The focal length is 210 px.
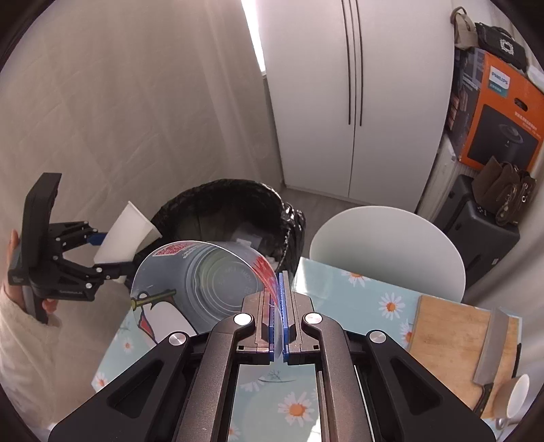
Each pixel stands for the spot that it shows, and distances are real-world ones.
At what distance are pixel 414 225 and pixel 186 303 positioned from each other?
17.09 inches

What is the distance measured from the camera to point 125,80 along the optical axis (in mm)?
385

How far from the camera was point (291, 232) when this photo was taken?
0.844ft

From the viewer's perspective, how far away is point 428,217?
99.4cm

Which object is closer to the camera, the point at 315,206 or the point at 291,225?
the point at 291,225

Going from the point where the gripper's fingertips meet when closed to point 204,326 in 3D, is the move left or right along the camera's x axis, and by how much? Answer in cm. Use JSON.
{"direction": "left", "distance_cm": 5.0}

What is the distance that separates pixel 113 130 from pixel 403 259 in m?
0.821

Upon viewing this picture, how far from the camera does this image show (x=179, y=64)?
518mm

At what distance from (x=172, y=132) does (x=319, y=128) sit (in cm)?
83.8

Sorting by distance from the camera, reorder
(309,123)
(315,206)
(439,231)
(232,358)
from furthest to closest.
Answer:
1. (315,206)
2. (309,123)
3. (439,231)
4. (232,358)

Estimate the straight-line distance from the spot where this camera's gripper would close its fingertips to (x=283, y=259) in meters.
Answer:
0.108

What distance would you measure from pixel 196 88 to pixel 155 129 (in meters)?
0.239

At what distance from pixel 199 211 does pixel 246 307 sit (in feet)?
1.048

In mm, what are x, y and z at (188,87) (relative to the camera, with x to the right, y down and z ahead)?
(-304, -508, 601)

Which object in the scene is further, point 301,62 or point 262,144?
point 262,144

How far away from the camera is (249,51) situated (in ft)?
2.568

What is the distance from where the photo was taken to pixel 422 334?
0.268 meters

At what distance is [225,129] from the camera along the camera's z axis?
2.809 ft

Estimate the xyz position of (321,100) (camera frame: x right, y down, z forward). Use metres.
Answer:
(0.273, -0.683, 0.964)

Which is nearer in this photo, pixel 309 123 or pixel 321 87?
pixel 321 87

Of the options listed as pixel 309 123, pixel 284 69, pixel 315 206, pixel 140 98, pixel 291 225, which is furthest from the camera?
pixel 315 206

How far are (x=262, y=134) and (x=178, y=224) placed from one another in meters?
0.975

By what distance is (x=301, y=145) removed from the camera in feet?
4.171

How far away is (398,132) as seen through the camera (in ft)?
2.896

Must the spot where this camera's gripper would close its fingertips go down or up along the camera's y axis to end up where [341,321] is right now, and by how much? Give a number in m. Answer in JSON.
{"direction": "down", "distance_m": 0.137}

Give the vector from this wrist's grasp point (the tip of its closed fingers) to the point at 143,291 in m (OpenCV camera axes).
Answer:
(-0.097, 0.013, 0.001)

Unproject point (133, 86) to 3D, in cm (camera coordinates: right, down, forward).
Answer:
(-41.5, -42.2, 42.0)
